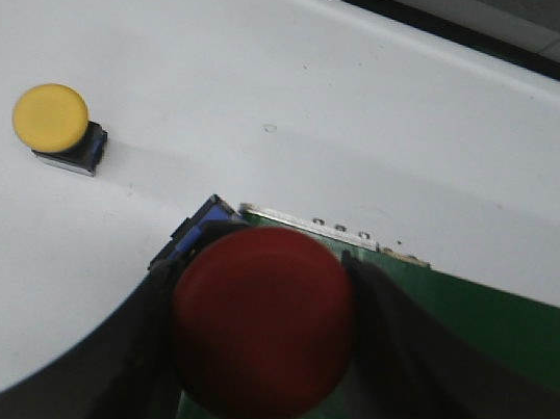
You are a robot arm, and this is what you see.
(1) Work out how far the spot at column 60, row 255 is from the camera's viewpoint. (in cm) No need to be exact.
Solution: 33
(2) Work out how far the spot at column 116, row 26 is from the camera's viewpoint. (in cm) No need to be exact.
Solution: 35
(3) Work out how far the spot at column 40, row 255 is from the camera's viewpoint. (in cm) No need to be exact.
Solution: 32
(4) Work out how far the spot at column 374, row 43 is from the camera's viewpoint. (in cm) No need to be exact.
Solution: 39
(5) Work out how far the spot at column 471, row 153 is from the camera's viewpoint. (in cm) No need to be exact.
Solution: 39
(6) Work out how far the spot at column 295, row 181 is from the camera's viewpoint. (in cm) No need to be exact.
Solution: 36
